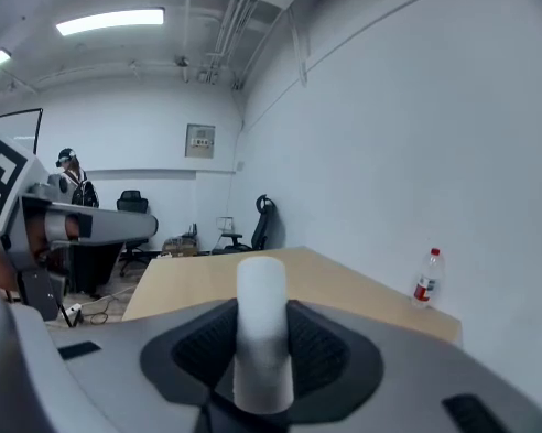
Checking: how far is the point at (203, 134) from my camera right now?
2.48 meters
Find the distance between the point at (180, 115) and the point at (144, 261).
2.44 meters
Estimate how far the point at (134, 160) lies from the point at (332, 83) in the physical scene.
2.81 meters
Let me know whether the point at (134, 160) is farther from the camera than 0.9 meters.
yes
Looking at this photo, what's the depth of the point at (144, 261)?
2.17 meters
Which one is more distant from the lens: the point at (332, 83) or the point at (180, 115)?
the point at (180, 115)
